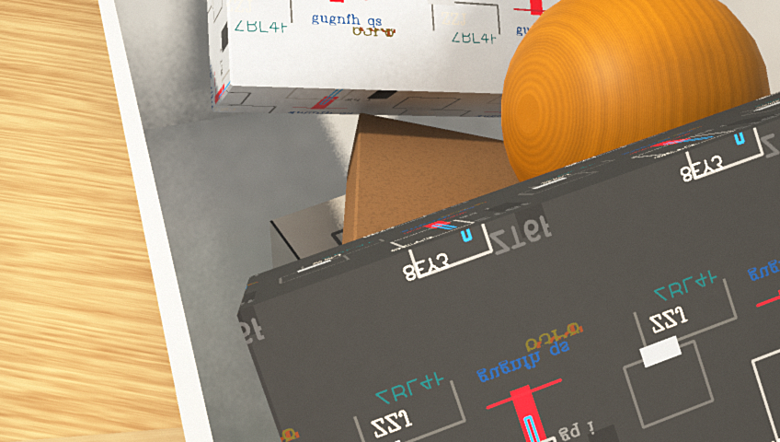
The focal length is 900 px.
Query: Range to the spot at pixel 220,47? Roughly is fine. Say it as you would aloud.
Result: Thirteen inches.
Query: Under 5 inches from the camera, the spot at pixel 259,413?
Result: No.
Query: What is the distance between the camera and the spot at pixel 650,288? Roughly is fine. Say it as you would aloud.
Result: Six inches.
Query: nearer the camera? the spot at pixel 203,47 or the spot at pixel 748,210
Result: The spot at pixel 748,210.
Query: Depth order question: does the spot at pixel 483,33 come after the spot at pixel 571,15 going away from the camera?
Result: Yes.
